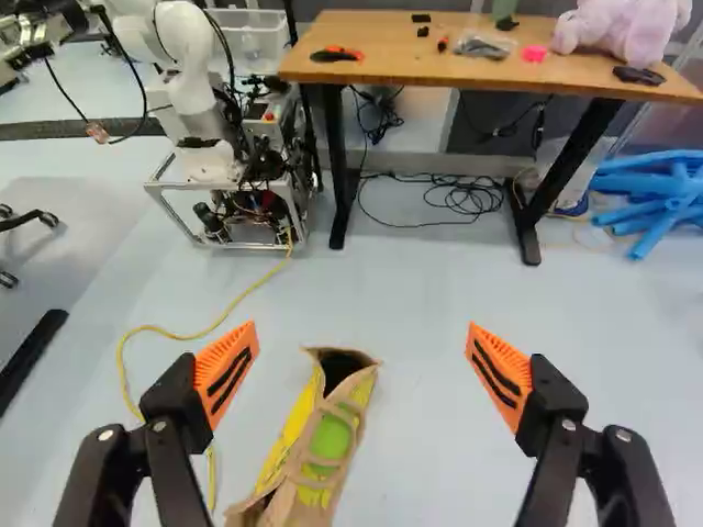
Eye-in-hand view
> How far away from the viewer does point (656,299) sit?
1.04 metres
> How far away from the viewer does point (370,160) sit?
1.38 metres
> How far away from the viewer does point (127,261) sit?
1.20 metres
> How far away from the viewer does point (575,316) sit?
1.01 metres
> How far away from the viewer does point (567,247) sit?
1.19 metres
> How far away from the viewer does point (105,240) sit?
1.29 metres
